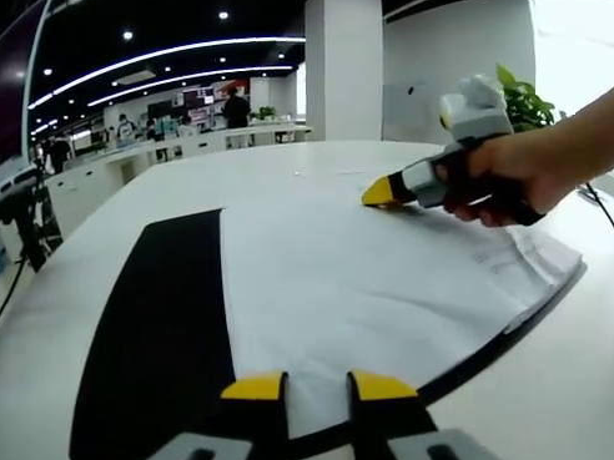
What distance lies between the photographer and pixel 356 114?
271.3 cm

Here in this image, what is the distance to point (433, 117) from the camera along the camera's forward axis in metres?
2.695

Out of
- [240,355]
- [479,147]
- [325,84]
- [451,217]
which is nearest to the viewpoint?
[240,355]

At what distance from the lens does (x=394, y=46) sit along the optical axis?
3.042 meters

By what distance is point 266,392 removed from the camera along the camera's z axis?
84 millimetres

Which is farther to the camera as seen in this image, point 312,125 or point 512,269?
point 312,125

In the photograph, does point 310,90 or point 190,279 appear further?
point 310,90

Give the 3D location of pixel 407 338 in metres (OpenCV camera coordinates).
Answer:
(0.056, 0.060, 0.130)

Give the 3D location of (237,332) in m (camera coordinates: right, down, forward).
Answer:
(-0.042, 0.060, 0.145)

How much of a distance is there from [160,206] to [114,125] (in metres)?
6.440

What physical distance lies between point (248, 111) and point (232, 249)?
453.7 centimetres

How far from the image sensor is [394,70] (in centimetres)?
313.1

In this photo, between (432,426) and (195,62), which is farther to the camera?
(195,62)

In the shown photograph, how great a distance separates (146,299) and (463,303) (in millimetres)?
234

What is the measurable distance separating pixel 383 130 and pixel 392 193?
3.720m

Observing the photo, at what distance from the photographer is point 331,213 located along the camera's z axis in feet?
0.966

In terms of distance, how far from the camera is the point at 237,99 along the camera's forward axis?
13.055 feet

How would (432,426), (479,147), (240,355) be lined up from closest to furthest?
(432,426)
(240,355)
(479,147)

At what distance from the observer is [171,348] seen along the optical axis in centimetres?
13.3

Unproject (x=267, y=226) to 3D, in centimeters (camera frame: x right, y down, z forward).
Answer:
(-4.2, -0.4, 28.0)

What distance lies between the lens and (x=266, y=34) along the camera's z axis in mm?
3987

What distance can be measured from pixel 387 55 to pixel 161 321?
169.60 inches

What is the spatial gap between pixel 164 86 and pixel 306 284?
7090 millimetres
